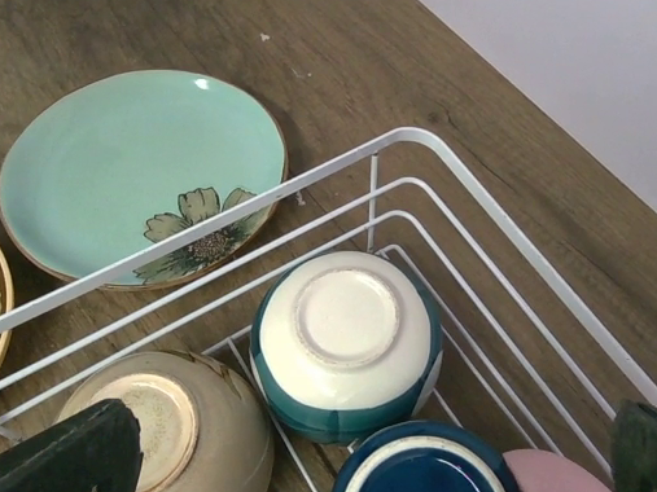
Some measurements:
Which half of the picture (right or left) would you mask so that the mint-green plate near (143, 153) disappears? Left
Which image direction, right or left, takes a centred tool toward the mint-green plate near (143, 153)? Left
